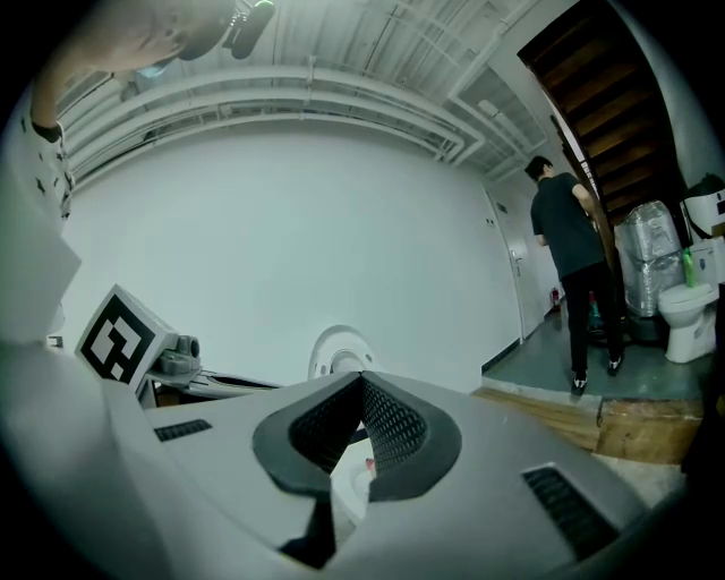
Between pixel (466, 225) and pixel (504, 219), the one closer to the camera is pixel (466, 225).
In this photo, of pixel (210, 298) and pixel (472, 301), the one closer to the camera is pixel (210, 298).
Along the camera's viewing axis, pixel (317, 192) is one hundred four centimetres out.
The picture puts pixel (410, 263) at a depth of one hundred seventeen centimetres.
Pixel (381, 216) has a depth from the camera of one hundred seventeen centimetres.
